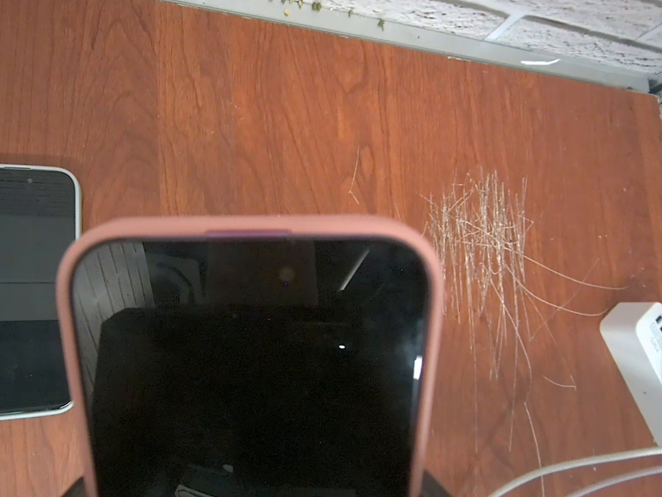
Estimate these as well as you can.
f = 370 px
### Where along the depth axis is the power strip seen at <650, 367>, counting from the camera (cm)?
Approximately 42.8 cm.

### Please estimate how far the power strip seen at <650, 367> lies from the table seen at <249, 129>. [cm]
roughly 43.9 cm

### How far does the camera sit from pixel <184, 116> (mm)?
Its depth is about 280 mm.

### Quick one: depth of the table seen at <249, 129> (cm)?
30.3 cm, roughly.

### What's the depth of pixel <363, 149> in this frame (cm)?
35.0 cm or so.

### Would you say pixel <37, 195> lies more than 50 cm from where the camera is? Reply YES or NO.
NO

